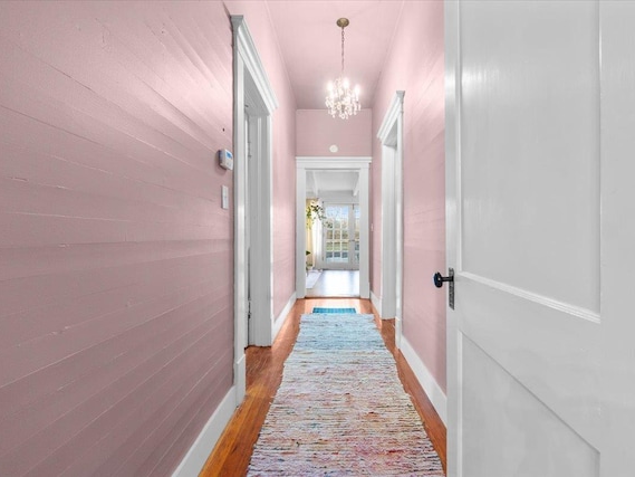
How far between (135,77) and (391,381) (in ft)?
7.25

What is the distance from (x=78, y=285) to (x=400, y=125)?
281 cm

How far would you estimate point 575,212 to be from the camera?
60cm

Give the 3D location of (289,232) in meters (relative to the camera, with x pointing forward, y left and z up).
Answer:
(4.89, 0.35, 0.07)

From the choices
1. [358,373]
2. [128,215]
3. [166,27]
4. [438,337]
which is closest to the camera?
[128,215]

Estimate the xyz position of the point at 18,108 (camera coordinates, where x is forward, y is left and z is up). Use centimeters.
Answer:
(71, 53, 23)

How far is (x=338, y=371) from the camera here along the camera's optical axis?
2.69m

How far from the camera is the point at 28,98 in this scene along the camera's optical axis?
0.73 meters

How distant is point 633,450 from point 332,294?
18.6 feet

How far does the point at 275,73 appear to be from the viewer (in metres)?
3.60

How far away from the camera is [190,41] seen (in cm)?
152

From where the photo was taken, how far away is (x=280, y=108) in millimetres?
3966

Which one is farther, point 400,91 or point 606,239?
point 400,91

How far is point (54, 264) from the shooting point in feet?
2.61

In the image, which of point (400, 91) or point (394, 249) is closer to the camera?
point (400, 91)

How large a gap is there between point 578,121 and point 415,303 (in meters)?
2.26

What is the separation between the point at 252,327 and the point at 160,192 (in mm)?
2279

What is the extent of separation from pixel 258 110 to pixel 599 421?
9.99 feet

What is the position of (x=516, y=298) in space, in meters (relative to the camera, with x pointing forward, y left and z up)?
(0.77, -0.41, -0.12)

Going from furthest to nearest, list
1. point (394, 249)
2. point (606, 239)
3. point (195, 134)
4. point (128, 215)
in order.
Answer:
1. point (394, 249)
2. point (195, 134)
3. point (128, 215)
4. point (606, 239)

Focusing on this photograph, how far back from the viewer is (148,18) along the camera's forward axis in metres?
1.19

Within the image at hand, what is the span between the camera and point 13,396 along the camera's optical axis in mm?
698

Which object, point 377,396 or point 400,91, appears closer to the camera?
point 377,396
